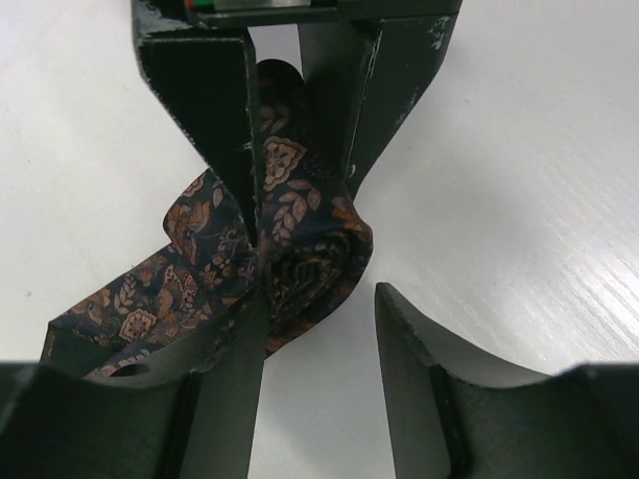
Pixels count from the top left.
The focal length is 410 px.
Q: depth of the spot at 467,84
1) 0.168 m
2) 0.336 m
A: 1
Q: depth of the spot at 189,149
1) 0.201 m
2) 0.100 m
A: 1
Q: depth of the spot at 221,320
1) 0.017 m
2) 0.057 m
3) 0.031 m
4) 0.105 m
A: 4
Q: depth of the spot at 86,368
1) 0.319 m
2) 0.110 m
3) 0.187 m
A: 3
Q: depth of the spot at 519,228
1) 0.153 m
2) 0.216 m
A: 1
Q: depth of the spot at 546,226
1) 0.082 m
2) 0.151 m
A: 2
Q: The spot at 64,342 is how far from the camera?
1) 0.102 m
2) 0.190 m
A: 2
